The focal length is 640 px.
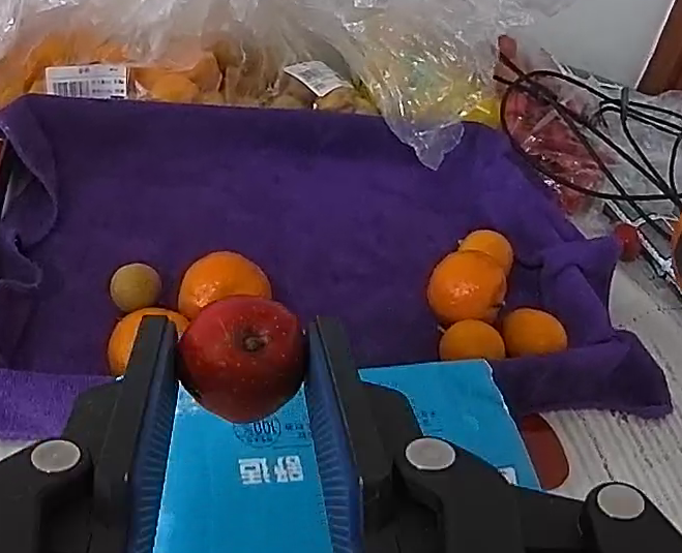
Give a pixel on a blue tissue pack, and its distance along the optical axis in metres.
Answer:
(250,500), 0.198 metres

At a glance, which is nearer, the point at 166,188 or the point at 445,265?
the point at 445,265

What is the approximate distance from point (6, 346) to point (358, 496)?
23.0 centimetres

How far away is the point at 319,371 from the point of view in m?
0.108

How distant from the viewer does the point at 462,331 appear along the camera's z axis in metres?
0.322

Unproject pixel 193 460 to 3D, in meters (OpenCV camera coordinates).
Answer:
(-0.047, 0.062, 0.201)

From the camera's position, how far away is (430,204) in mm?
432

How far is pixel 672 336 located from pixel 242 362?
385mm

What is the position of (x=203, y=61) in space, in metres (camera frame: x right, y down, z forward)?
(-0.088, -0.139, 0.389)

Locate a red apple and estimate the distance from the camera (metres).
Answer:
[242, 352], 0.112 metres

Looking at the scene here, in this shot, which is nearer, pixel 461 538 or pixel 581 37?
pixel 461 538

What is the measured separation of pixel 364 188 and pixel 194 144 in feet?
0.383

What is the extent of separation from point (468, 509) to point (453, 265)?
27.1 cm

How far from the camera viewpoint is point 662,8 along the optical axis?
25.87 inches

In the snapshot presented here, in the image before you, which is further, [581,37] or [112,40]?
[581,37]

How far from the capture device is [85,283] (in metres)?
0.304

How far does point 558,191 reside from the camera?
18.28 inches

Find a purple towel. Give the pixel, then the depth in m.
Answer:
(250, 201), 0.384 m

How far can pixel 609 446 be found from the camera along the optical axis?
1.076 ft

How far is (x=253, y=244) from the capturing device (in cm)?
35.9
